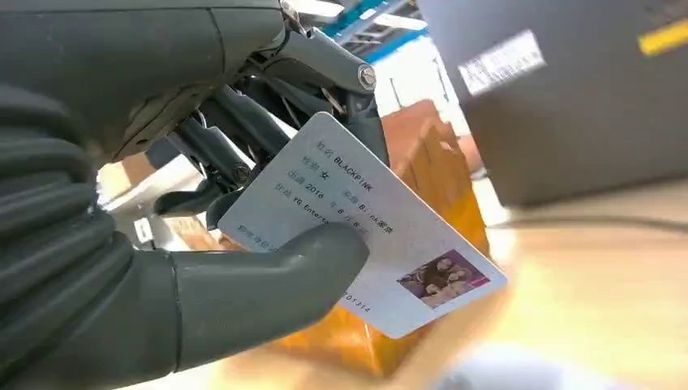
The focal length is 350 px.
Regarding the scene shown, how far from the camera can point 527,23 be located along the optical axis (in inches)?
11.57

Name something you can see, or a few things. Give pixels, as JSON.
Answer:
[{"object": "card", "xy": [365, 227]}]

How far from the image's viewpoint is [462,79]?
33.4cm

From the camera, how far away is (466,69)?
0.33 m
